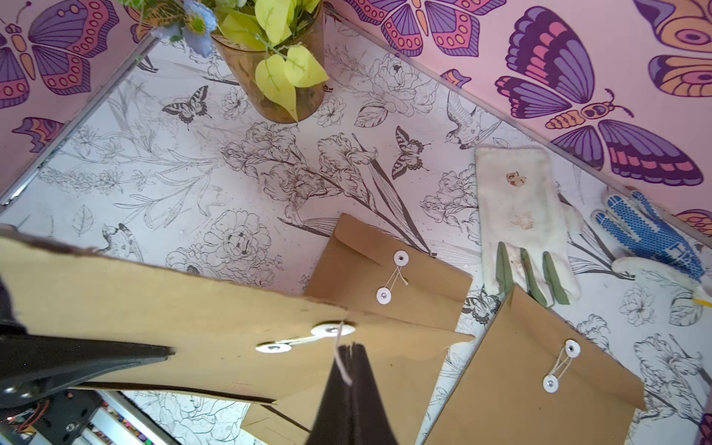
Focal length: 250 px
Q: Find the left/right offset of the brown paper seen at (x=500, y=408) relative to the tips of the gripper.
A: 0.227 meters right
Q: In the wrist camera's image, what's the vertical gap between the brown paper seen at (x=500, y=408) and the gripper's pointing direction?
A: 0.323 meters down
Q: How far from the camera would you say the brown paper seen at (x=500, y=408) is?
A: approx. 0.379 meters
